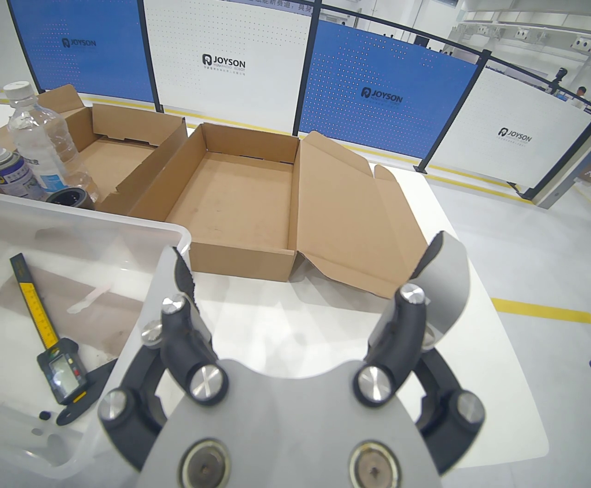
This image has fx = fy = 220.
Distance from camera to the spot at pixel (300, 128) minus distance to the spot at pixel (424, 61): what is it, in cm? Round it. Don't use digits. Fifty-five centimetres
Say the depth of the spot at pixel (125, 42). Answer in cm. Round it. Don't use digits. One hundred eighty-seven centimetres
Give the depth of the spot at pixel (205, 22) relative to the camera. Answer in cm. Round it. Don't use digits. One hundred seventy-five centimetres
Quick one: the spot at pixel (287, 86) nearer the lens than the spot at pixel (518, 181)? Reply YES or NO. YES
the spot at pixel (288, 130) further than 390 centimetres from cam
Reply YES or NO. NO
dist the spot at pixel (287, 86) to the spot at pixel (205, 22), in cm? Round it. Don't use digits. Eighty-five centimetres
